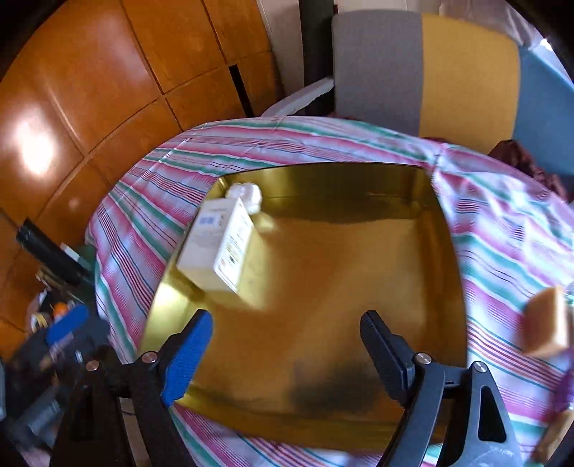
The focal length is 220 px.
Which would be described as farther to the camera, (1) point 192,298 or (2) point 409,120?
(2) point 409,120

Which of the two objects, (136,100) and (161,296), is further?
(136,100)

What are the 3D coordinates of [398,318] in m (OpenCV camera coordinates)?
(0.106, 0.062, 0.180)

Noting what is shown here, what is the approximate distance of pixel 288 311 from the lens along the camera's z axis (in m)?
0.213

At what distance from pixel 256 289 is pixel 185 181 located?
0.318 m

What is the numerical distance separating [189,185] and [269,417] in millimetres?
415

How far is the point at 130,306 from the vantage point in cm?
26.4

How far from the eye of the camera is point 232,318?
22.2 centimetres

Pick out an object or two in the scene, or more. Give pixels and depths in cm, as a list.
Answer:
- gold tray (341, 287): 21.3 cm
- white box (219, 248): 20.9 cm

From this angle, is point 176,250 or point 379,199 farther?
point 379,199

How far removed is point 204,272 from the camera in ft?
0.668

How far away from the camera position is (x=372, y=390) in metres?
0.152

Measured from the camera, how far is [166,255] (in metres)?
0.306

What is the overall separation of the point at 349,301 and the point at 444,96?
0.817 metres

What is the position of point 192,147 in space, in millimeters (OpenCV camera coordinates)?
(-259, -289, 530)

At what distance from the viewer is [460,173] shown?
25.0 cm

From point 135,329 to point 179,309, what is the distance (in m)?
0.098

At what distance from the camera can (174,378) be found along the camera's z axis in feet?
0.218
